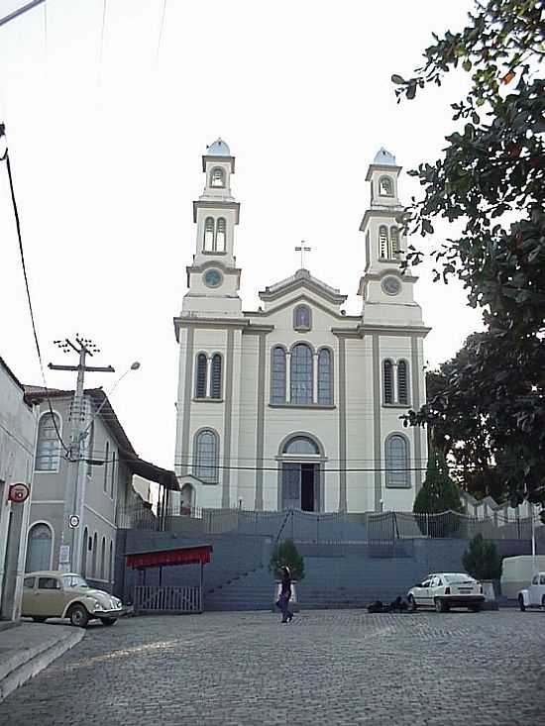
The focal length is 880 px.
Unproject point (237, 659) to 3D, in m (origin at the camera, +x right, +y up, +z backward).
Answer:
(-0.52, -4.36, -13.00)

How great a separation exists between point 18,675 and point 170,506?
29373 mm

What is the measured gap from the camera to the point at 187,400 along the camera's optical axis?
1672 inches

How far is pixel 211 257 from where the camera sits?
45875mm

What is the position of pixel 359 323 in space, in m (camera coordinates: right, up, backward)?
(4.41, 2.02, -44.91)

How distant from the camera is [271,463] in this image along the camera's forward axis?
42.6 meters

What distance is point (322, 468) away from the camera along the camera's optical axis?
42.7m

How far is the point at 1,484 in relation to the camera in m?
16.6

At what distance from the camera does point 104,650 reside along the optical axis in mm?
14984

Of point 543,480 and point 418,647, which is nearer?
point 543,480

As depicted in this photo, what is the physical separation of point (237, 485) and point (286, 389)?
5.62 meters

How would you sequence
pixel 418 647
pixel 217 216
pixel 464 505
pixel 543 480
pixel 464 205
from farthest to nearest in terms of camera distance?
1. pixel 217 216
2. pixel 464 505
3. pixel 418 647
4. pixel 543 480
5. pixel 464 205

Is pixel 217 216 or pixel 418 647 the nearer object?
pixel 418 647

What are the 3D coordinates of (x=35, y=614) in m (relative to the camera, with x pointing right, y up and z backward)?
(-5.56, -5.90, -20.69)

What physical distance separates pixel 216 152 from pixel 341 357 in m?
13.5

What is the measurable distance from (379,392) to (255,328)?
7.01 metres

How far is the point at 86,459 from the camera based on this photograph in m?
26.3

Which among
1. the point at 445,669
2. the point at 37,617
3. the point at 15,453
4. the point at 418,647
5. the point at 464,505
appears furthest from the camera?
the point at 464,505

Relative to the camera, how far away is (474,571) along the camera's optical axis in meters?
30.5

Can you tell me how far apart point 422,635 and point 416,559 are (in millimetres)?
17379

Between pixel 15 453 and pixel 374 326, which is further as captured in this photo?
pixel 374 326

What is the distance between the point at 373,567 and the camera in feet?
109

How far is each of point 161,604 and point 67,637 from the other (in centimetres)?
1028
